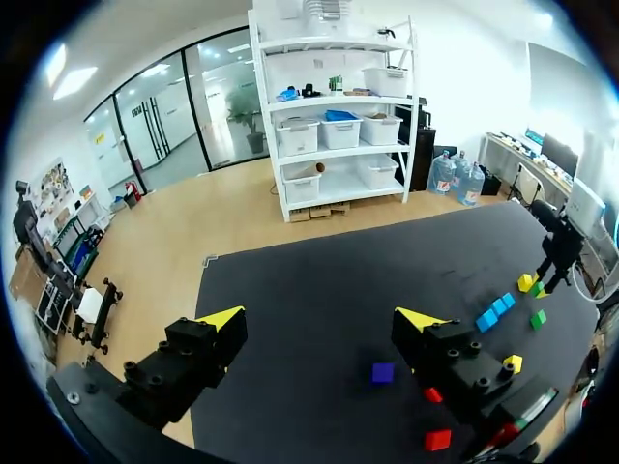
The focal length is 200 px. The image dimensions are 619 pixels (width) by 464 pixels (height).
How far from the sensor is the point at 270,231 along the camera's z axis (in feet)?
5.442

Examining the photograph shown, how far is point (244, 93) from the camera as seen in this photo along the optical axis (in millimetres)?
2170

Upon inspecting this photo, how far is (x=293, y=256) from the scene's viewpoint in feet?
1.468

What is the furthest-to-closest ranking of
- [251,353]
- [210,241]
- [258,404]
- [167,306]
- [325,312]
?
[210,241]
[167,306]
[325,312]
[251,353]
[258,404]

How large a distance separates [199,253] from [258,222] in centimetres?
59.7

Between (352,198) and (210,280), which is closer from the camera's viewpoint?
(210,280)

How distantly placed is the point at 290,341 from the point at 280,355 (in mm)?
29

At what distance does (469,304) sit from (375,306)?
0.203 m

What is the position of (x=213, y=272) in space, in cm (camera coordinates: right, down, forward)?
(-24.5, 8.4, 42.3)

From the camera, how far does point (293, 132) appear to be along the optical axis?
4.116 feet

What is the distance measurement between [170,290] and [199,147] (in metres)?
2.335

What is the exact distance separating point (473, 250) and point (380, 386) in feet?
1.301

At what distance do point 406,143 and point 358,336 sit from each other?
66.18 inches

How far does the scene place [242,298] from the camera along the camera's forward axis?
0.371 m

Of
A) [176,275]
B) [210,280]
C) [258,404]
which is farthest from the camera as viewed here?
[176,275]

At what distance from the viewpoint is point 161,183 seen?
2686 mm

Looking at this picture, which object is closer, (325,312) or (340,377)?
(340,377)

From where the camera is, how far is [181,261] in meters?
1.453

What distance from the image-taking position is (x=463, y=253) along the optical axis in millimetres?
408

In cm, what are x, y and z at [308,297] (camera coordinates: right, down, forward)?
(-2.0, 11.5, 37.0)

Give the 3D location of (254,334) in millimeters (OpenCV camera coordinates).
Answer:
(-112, 173, 314)

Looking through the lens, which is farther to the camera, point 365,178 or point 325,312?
point 365,178

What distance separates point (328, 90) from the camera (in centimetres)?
137.2
